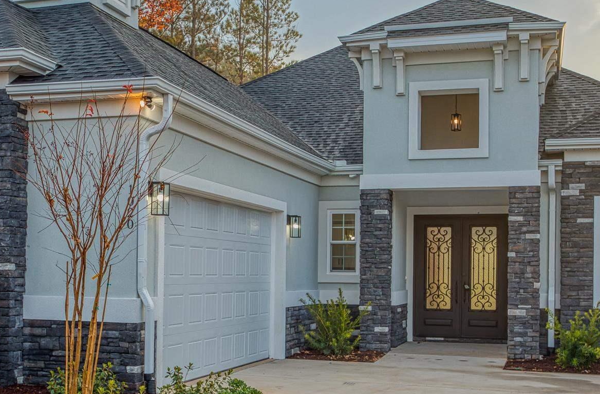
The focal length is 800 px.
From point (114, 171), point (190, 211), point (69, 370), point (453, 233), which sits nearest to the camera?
point (69, 370)

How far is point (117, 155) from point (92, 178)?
32.9 inches

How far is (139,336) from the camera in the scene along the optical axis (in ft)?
26.0

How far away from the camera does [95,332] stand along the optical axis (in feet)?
21.7

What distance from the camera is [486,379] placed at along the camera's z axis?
10.3 meters

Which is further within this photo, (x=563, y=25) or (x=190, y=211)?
(x=563, y=25)

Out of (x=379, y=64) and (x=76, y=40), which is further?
(x=379, y=64)

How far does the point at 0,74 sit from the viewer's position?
8259mm

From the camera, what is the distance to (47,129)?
831cm

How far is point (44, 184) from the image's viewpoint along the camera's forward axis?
26.5 ft

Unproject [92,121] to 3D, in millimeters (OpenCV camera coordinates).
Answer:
(-2154, -784, 8188)

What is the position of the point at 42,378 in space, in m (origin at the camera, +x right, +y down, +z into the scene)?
(-2.68, 1.89, 7.99)

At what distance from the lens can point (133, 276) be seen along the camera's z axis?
8.00m

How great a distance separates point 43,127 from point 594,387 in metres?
7.18

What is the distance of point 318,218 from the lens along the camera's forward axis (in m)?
14.4

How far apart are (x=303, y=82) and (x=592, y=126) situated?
6476 mm

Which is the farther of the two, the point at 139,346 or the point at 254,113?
the point at 254,113

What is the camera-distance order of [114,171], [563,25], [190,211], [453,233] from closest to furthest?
[114,171]
[190,211]
[563,25]
[453,233]

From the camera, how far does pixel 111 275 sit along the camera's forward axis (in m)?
8.14

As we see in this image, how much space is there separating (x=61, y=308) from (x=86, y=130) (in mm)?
1879

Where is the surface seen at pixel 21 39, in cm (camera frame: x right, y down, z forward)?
(-313, -177, 887)

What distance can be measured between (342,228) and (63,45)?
257 inches

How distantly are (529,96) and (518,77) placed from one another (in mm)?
348
